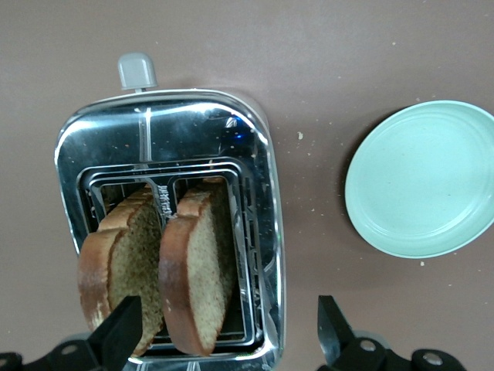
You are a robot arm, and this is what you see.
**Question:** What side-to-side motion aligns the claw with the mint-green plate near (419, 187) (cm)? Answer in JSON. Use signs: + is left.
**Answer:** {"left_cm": -22.7}

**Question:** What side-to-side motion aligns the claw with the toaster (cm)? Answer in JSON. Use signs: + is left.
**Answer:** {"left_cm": 4.4}

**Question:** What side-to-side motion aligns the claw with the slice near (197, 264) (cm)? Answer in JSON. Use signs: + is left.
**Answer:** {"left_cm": 2.2}

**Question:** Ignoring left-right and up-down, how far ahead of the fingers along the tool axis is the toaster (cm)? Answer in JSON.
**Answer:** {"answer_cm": 3.2}

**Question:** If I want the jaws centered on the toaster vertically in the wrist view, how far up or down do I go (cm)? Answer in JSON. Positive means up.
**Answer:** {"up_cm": 9.0}

